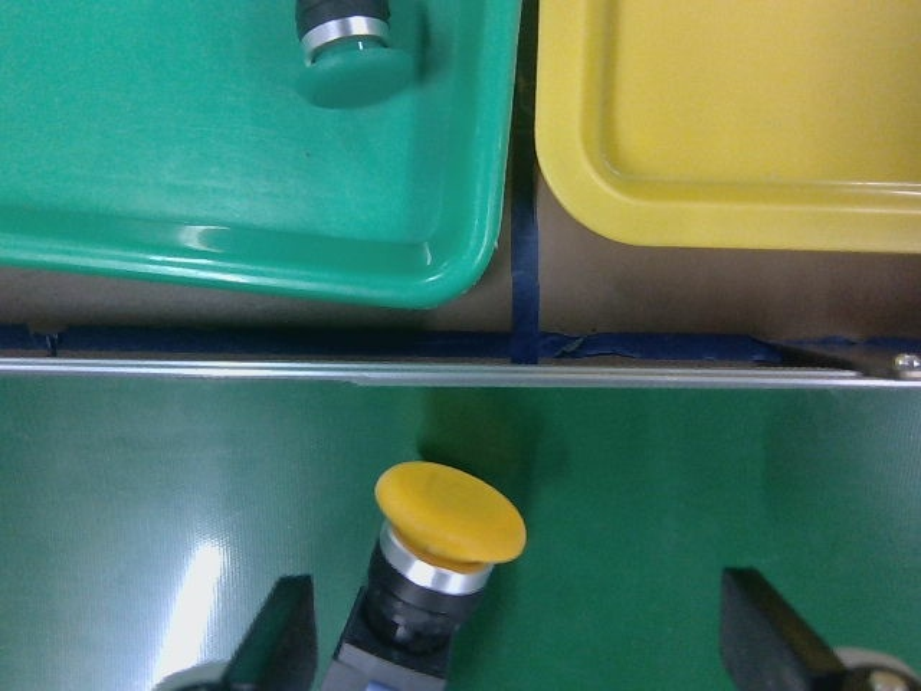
* **vertical aim offset for the yellow tray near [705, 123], gripper frame:** up: 12.6 cm
* **the yellow tray side relative to gripper (left/right):** right
* **fingertips to the yellow tray along approach axis:** 8.7 cm
